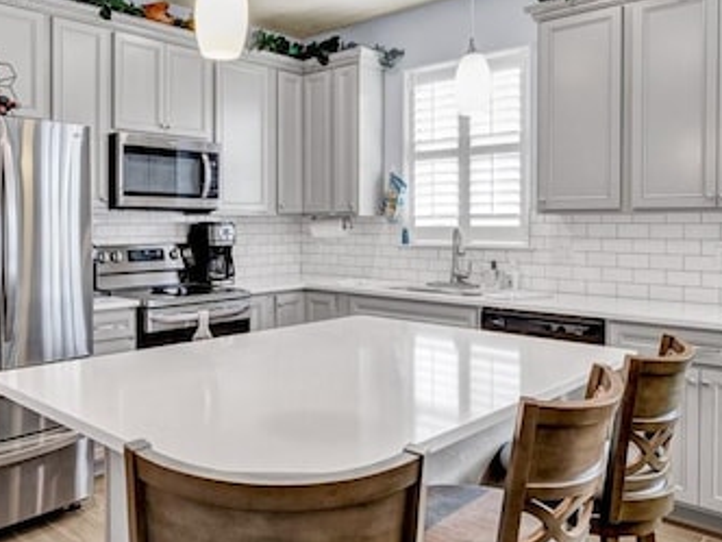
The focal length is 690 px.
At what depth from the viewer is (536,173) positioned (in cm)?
417

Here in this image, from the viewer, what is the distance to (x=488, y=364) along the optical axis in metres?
2.08

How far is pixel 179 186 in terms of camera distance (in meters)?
4.00

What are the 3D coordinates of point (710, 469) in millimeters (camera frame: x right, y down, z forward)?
(1432, 825, 3235)

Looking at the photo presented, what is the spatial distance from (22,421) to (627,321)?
2704 millimetres

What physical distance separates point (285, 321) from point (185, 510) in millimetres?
3622

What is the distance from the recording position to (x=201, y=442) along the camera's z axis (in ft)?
4.18

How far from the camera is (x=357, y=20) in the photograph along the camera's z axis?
5.00 meters

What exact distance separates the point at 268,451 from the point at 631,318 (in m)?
2.48

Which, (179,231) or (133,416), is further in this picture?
(179,231)

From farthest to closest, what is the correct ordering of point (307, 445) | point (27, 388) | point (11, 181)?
point (11, 181) > point (27, 388) > point (307, 445)

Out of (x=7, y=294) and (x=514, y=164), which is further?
(x=514, y=164)

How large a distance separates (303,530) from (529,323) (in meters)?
2.83

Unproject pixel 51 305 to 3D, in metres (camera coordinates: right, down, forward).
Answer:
(-1.35, 0.15, 2.87)

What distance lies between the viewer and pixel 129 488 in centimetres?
98

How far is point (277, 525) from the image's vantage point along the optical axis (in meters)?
0.93

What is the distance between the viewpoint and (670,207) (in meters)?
3.52

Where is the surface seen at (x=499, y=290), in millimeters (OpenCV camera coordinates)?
(778, 109, 4265)

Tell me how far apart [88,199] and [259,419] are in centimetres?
203

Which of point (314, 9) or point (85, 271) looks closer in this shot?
point (85, 271)

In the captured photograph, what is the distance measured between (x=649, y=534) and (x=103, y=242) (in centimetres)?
314

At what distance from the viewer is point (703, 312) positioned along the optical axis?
3.44m

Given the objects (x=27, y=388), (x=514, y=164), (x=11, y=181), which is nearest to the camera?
(x=27, y=388)
